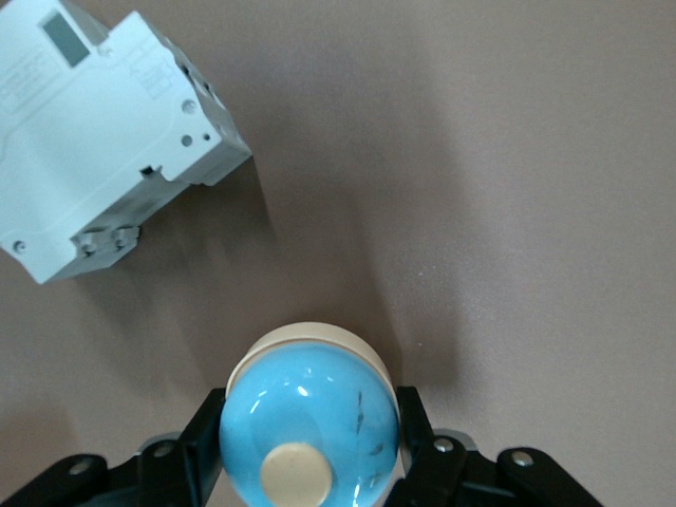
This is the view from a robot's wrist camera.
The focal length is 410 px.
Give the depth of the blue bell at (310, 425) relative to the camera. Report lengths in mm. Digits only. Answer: 117
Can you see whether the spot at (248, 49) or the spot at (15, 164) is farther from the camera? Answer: spot at (248, 49)
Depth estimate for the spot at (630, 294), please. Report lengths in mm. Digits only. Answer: 150
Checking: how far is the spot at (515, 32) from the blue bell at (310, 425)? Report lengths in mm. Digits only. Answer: 146
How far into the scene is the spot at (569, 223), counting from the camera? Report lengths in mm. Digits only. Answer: 148
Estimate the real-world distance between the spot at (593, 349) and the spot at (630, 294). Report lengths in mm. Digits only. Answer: 24
